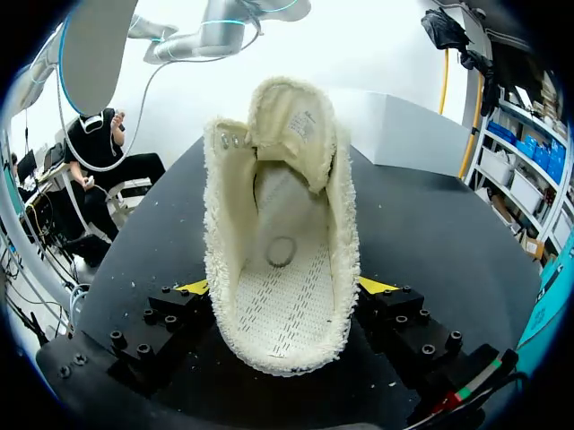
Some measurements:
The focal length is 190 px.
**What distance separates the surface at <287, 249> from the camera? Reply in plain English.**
The depth of the surface at <287, 249> is 13.7 centimetres.

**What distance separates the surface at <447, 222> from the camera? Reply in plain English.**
The depth of the surface at <447, 222> is 19.4 centimetres.

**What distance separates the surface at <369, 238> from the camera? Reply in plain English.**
The depth of the surface at <369, 238> is 17.0 centimetres.

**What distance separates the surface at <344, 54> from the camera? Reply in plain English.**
The depth of the surface at <344, 54> is 101.9 centimetres.

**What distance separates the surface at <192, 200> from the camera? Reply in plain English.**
The depth of the surface at <192, 200> is 21.0 centimetres.

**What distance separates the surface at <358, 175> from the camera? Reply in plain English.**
The depth of the surface at <358, 175> is 28.4 centimetres.

